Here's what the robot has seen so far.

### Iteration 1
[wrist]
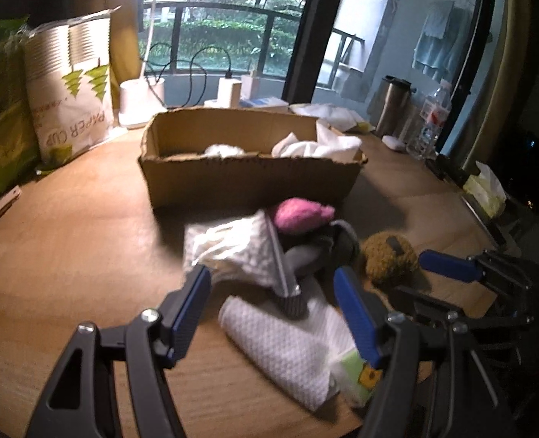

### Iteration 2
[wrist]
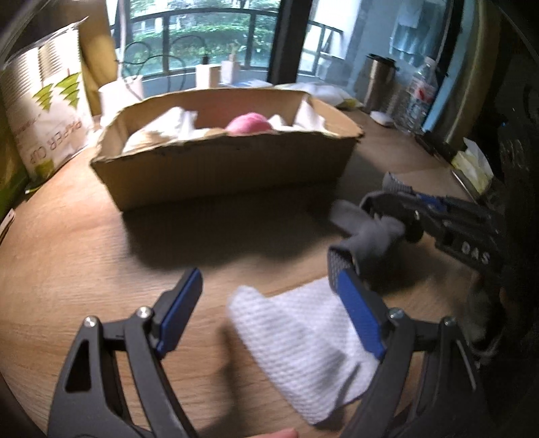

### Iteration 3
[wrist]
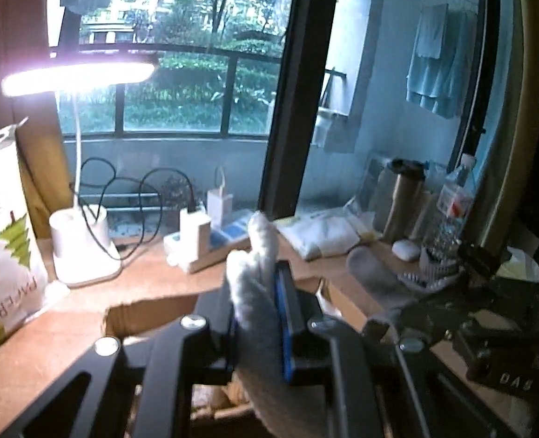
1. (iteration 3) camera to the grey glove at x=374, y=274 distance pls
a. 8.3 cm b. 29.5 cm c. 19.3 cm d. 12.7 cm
c. 19.3 cm
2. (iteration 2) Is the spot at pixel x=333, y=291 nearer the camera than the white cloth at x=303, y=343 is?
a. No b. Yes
a. No
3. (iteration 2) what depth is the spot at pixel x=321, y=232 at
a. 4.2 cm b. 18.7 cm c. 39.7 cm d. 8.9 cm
b. 18.7 cm
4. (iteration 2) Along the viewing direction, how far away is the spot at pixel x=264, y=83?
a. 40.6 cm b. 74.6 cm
a. 40.6 cm
